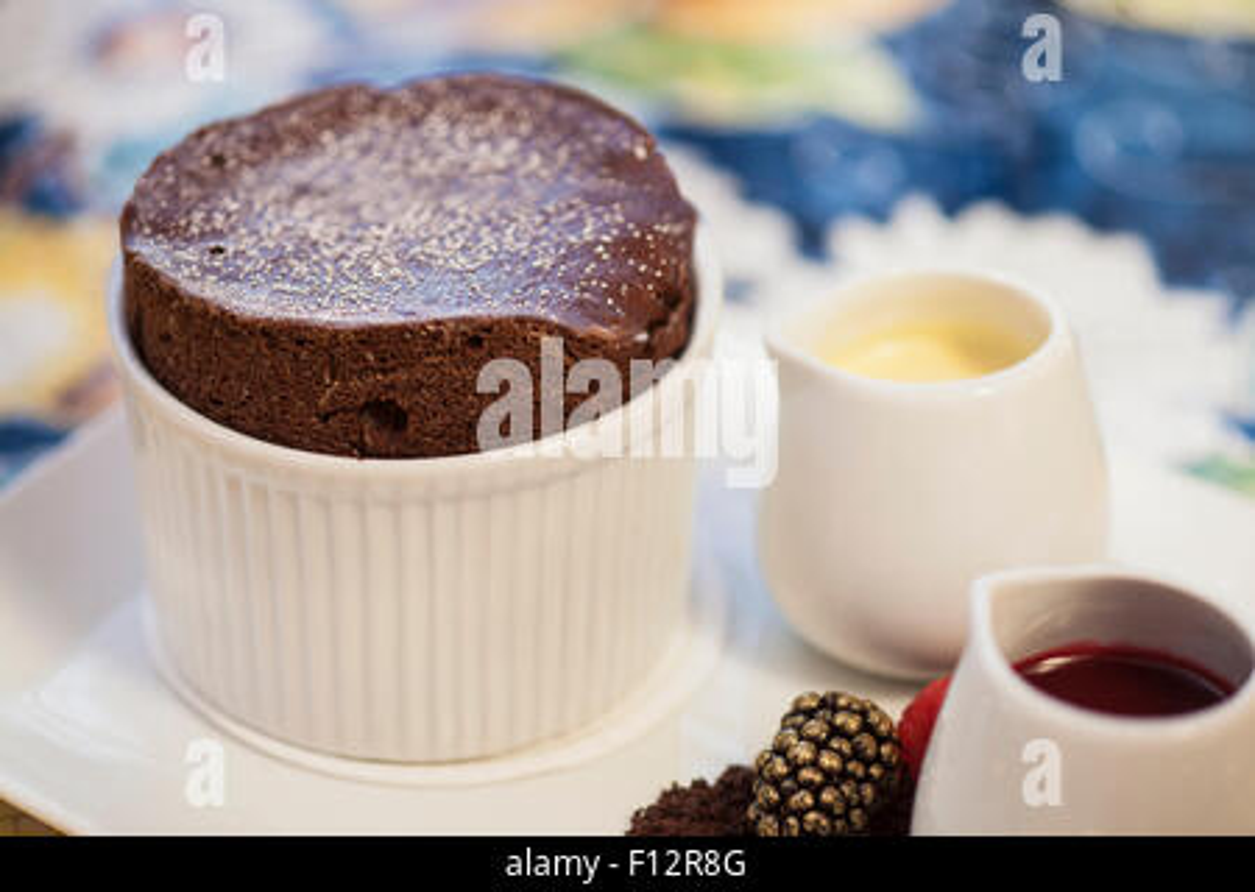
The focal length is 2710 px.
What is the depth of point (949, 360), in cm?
44.4
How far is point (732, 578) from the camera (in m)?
0.470
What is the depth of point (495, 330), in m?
0.392
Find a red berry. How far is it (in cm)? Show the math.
Pixel: (921, 723)
Edges: (907, 765), (938, 678)
Size in the image = sqrt((938 - 907)^2 + (765 - 678)^2) = 92 px
True size: about 1.4 cm
Depth = focal length * true size / size in the image = 2710 * 1.4 / 92 = 41.2 cm
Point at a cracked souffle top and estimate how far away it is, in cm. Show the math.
Pixel: (402, 260)
Edges: (129, 299), (693, 216)
Size in the image = sqrt((693 - 129)^2 + (299 - 216)^2) = 570 px
True size: about 8.6 cm
Depth = focal length * true size / size in the image = 2710 * 8.6 / 570 = 40.9 cm
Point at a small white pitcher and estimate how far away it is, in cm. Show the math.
Pixel: (924, 475)
Edges: (824, 648), (1027, 291)
Size in the image = sqrt((1027 - 824)^2 + (648 - 291)^2) = 411 px
True size: about 6.5 cm
Depth = focal length * true size / size in the image = 2710 * 6.5 / 411 = 42.9 cm
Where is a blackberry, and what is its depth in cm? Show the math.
Pixel: (826, 770)
Edges: (754, 832), (888, 717)
Size in the image = sqrt((888 - 754)^2 + (832 - 717)^2) = 177 px
True size: about 2.6 cm
Depth = focal length * true size / size in the image = 2710 * 2.6 / 177 = 39.8 cm
